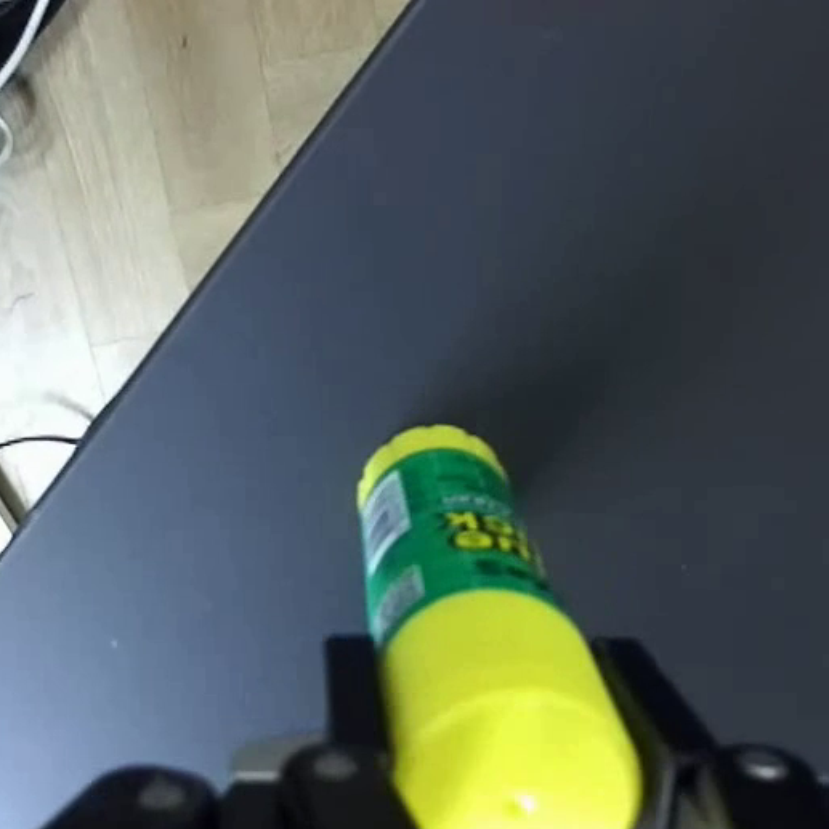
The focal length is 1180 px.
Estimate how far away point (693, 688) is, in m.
0.26
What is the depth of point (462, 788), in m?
0.14
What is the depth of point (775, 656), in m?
0.26
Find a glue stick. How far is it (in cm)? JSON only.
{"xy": [517, 775], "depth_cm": 13.9}
